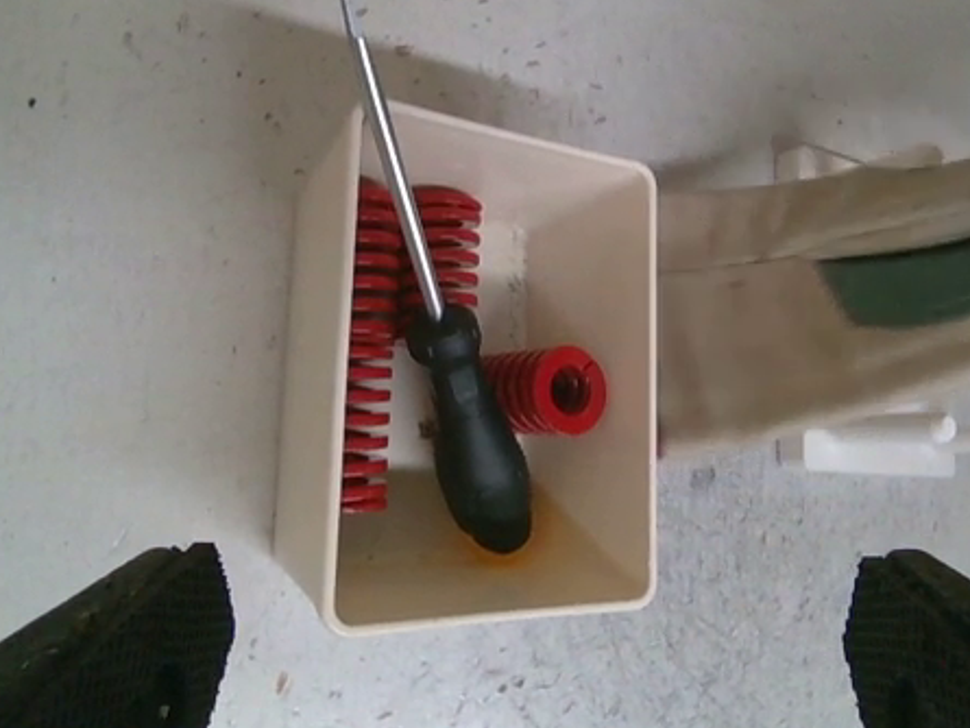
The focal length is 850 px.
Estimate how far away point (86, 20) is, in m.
0.265
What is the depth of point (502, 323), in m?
0.328
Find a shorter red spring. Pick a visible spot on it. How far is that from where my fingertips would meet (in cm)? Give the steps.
Where the fingertips would meet: at (547, 599), depth ≈ 9.5 cm
Shorter red spring: at (550, 389), depth ≈ 29.5 cm
Forward = object depth - fingertip depth = 29.5 - 9.5 = 20.0 cm
Right of the fingertips ≈ 0.2 cm
Down from the fingertips ≈ -0.3 cm
Distance = √(forward² + right² + down²) = √(20.0² + 0.2² + (-0.3)²) = 20.0 cm
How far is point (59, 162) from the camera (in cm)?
25.6
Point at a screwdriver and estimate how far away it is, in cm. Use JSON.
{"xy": [480, 465], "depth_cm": 27.7}
